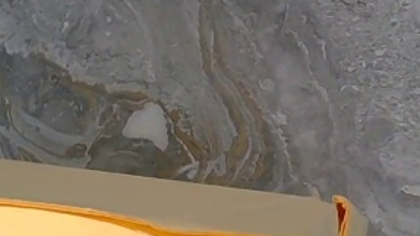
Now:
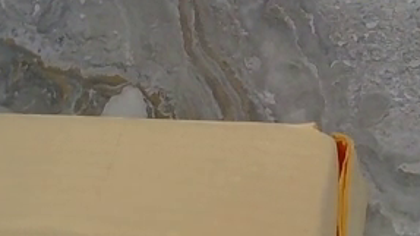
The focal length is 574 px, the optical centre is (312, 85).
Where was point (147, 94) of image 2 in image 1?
[167, 110]
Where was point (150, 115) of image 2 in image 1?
[169, 130]
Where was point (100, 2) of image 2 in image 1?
[125, 21]
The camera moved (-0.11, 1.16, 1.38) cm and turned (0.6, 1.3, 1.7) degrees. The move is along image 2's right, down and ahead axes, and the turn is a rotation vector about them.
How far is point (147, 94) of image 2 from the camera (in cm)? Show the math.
Match in image 1: (167, 110)
Lens distortion: small
With the camera's turn undone = (167, 110) rotated by (-0.6, -1.3, -1.7) degrees = (154, 121)
Parallax in y = 121 - 94 = 27 px
Pixels from centre = 121 - 85 = 36 px
Depth = (focal length × move down - pixels from centre × move ahead) / parallax = (574 × 1.16 - 36 × 1.38) / 27 = (665.84 - 49.68) / 27 = 616.16 / 27 = 22.8 cm
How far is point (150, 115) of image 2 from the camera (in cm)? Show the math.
Match in image 1: (169, 130)
Lens distortion: small
With the camera's turn undone = (169, 130) rotated by (-0.6, -1.3, -1.7) degrees = (156, 141)
Parallax in y = 141 - 115 = 26 px
Pixels from centre = 141 - 85 = 56 px
Depth = (focal length × move down - pixels from centre × move ahead) / parallax = (574 × 1.16 - 56 × 1.38) / 26 = (665.84 - 77.28) / 26 = 588.56 / 26 = 22.6 cm
